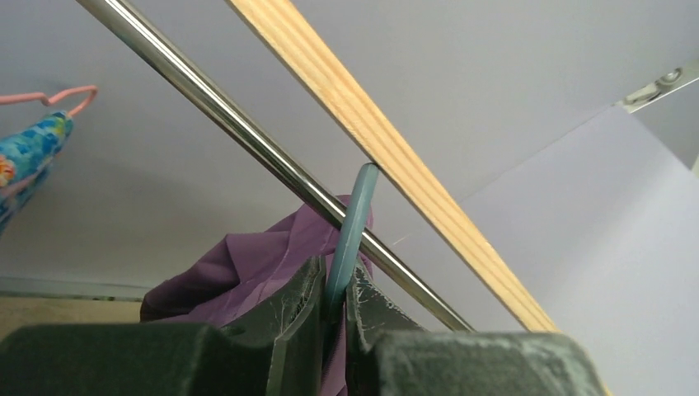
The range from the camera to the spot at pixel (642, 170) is 71.2 cm.
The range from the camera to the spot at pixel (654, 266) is 66.3 cm.
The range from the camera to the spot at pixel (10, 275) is 50.1 cm.
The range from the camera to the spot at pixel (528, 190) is 81.5 cm.
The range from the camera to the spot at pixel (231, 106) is 11.5 cm.
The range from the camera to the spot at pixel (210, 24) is 33.0 cm.
